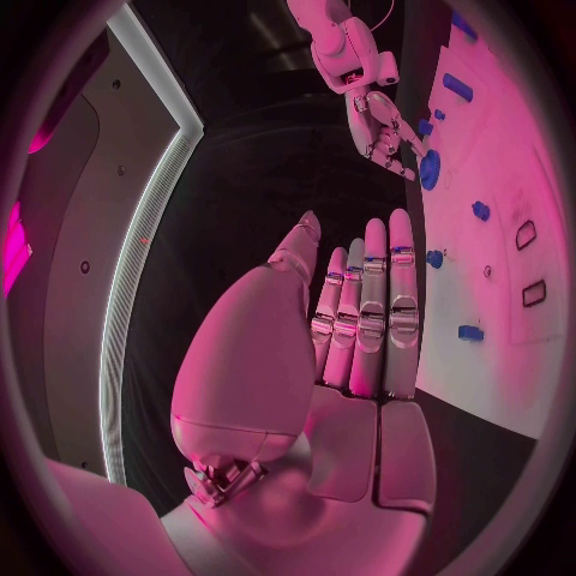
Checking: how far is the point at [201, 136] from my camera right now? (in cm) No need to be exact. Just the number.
119
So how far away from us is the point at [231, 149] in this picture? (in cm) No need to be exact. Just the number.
94
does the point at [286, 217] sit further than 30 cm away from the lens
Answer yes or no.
yes
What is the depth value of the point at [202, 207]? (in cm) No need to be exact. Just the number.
88
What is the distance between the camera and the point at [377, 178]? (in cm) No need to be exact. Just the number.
61
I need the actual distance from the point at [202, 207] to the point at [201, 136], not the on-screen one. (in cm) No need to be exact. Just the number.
90
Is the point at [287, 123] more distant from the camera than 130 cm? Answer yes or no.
no
